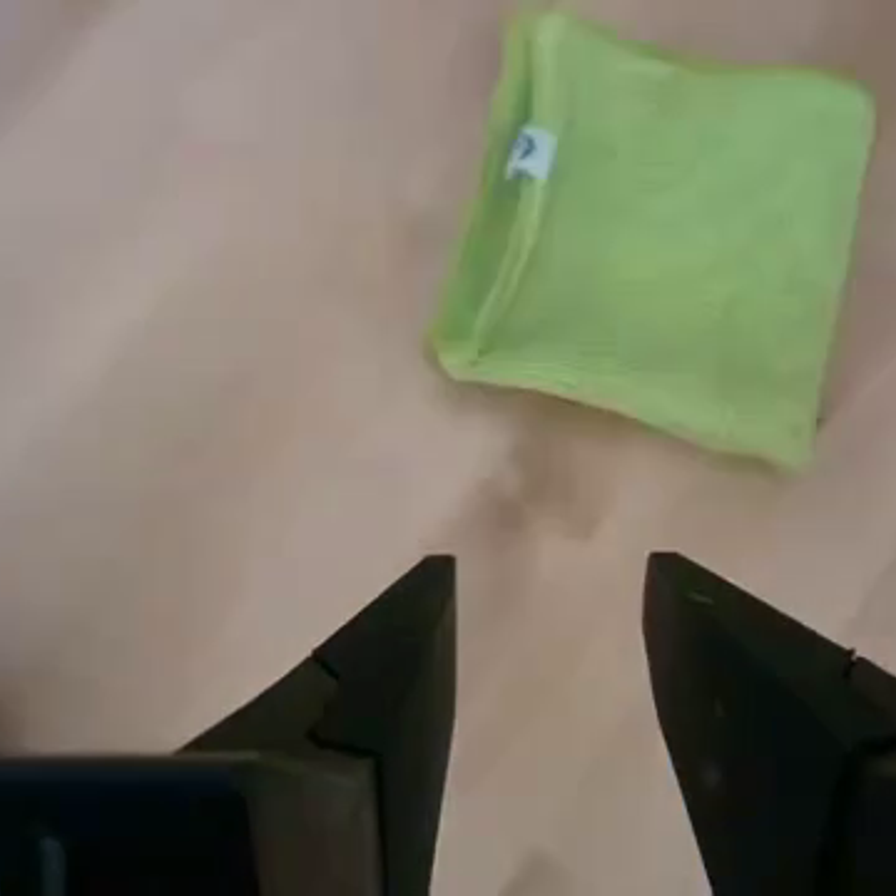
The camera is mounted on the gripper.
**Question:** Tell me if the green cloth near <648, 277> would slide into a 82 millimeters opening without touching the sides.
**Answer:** no

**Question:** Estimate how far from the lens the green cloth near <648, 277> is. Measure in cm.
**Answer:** 31.2 centimeters

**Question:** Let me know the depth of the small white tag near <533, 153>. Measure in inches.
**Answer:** 12.0 inches

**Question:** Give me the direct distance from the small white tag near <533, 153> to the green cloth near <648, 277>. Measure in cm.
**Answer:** 6.4 centimeters

